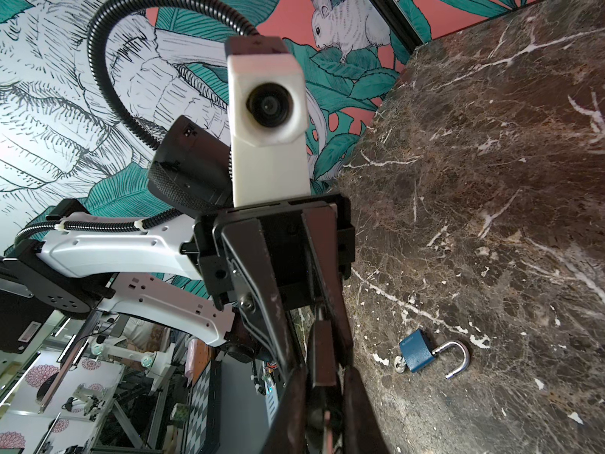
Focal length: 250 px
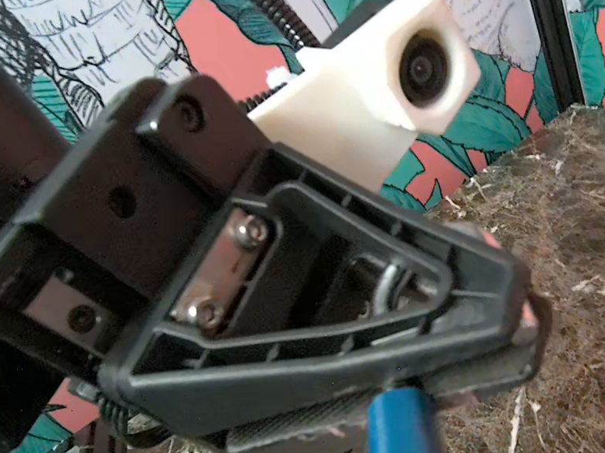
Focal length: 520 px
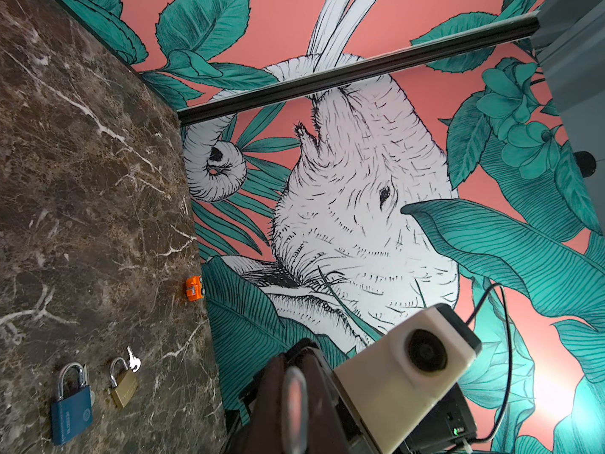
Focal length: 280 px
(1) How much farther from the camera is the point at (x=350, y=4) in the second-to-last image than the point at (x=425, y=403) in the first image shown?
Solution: 0.371 meters.
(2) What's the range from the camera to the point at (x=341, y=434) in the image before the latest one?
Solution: ~0.107 meters.
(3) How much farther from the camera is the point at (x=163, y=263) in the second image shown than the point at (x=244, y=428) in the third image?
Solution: 0.063 meters.
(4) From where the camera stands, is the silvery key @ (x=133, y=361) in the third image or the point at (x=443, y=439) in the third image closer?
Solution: The point at (x=443, y=439) in the third image.
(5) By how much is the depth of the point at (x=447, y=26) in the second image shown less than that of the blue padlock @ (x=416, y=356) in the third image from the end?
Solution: 0.125 meters.
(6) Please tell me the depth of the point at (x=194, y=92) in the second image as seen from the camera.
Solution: ~0.134 meters.
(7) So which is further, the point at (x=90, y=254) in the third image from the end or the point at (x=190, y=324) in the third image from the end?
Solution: The point at (x=190, y=324) in the third image from the end.
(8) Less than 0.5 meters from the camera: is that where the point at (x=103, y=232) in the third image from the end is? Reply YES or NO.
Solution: YES.
